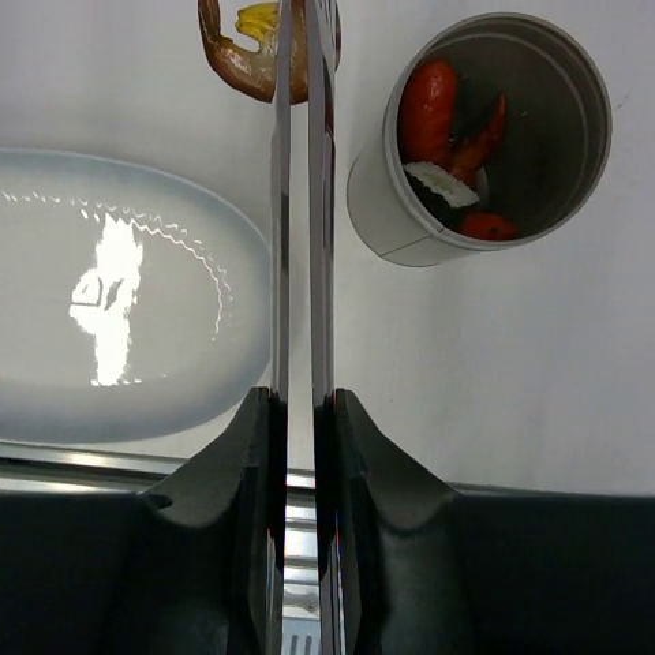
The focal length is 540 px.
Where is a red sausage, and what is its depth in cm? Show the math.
Pixel: (429, 101)
Edges: (421, 160), (432, 61)
Size in pixels = √((432 - 421)² + (160 - 61)²) = 100 px
True size ≈ 5.2 cm
Depth = focal length · true size / size in pixels = 540 · 5.2 / 100 = 28.1 cm
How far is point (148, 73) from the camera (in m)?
0.379
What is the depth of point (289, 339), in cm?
39.2
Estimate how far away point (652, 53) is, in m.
0.397
